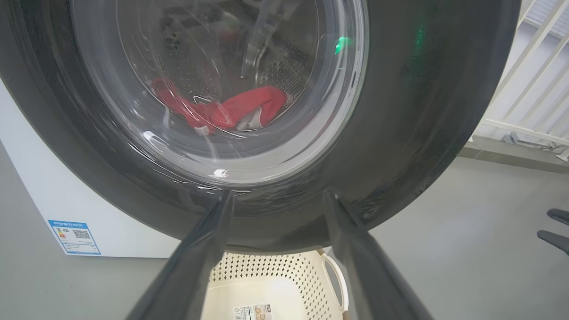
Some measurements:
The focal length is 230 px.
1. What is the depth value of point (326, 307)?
43.7 centimetres, roughly.
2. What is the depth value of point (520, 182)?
117.3 centimetres, roughly.
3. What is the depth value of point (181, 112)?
37.3 centimetres, roughly.
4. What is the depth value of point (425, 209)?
87.3 centimetres, roughly.
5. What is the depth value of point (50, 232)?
50.6 centimetres, roughly.
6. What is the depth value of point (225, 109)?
38.9 centimetres, roughly.
